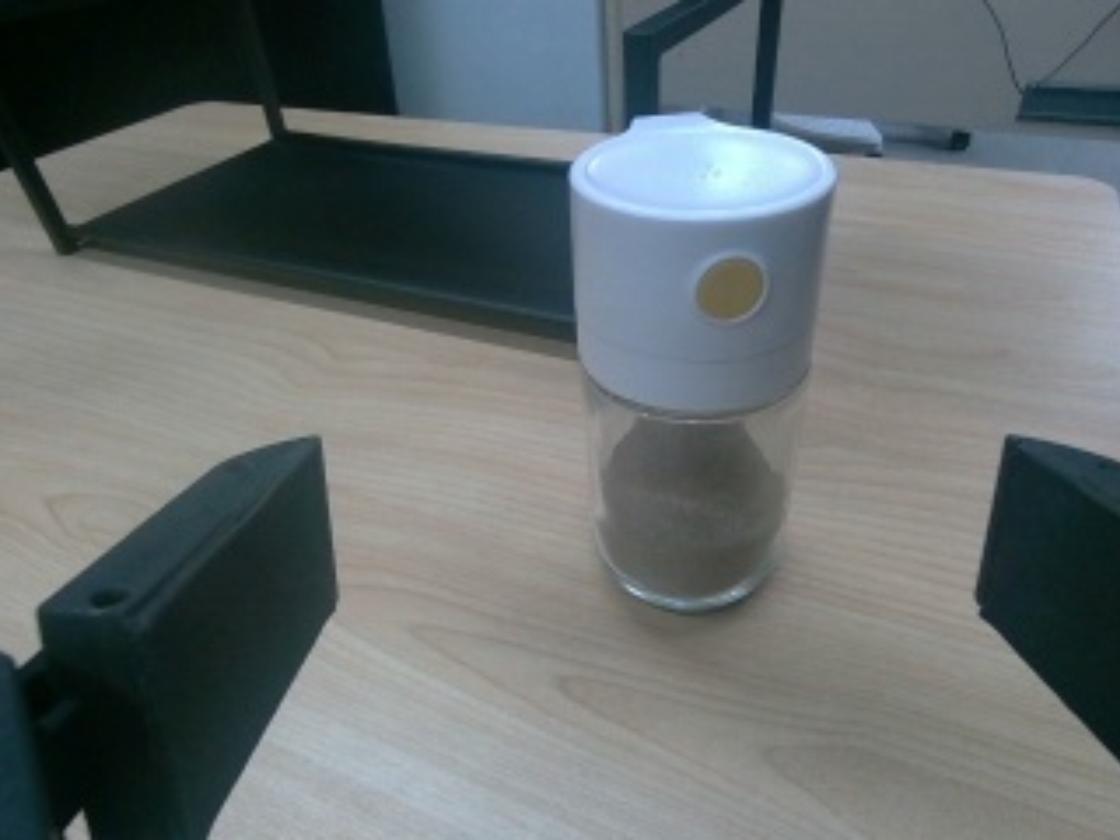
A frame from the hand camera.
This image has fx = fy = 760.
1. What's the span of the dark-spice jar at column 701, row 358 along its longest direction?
Roughly 153 millimeters.
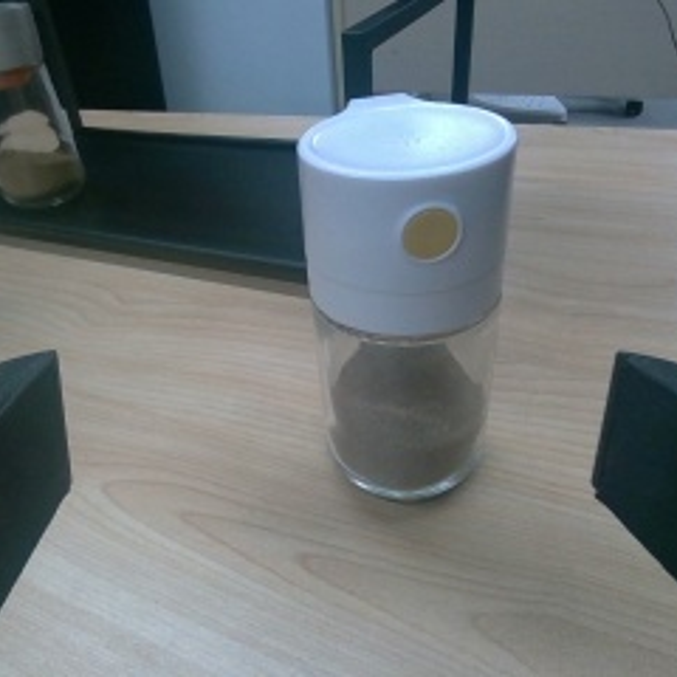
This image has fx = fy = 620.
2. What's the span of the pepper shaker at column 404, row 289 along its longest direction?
Roughly 151 millimeters.
